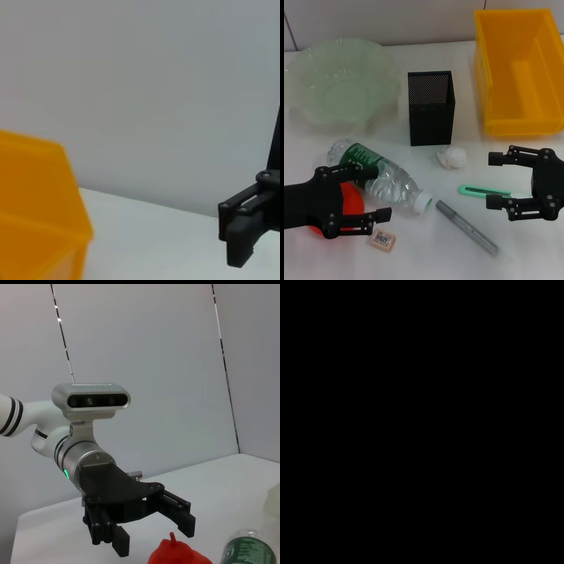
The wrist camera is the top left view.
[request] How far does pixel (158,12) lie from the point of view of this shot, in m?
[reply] 0.792 metres
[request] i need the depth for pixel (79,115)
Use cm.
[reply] 82.6 centimetres
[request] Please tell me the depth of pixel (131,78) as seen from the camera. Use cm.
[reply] 80.9 centimetres
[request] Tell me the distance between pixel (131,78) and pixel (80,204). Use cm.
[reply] 33.4 centimetres
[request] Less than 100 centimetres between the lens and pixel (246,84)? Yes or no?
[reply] yes
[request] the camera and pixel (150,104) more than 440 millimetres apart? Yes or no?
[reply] yes
